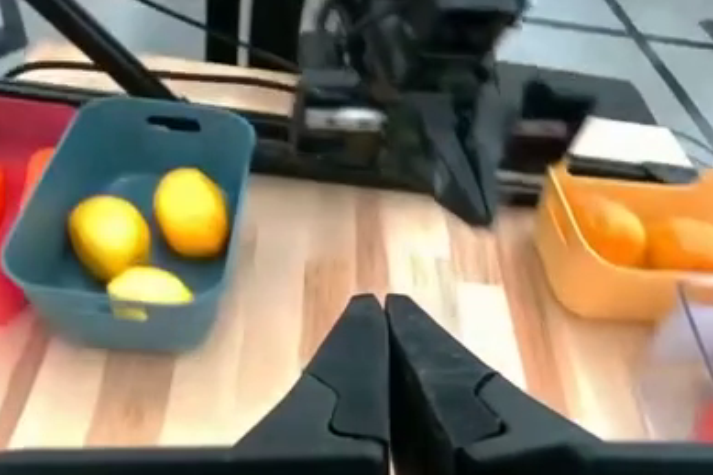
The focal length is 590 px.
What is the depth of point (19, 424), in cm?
37.8
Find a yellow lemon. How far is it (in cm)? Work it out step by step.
Location: (147, 285)
Endpoints: (111, 281), (188, 288)
Size in the image = sqrt((188 - 111)**2 + (288 - 281)**2) = 77 px
Physical size ~ 5.1 cm
Depth = focal length * physical size / size in the image = 590 * 5.1 / 77 = 39.1 cm
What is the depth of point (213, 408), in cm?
40.6
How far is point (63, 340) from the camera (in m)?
0.425
